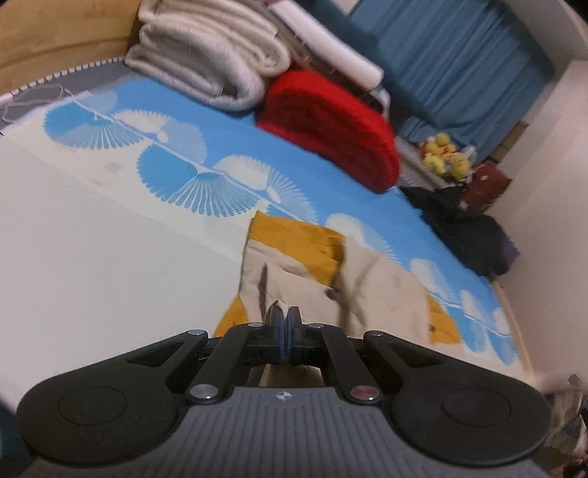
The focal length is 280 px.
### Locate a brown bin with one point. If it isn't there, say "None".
None

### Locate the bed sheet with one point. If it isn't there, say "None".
92,250

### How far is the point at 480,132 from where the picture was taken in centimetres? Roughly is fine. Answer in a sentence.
It's about 174 cm away.

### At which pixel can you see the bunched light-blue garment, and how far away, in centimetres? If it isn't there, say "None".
None

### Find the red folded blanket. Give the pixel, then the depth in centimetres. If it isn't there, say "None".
331,121, 83 cm

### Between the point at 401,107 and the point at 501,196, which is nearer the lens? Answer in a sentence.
It looks like the point at 401,107 is nearer.

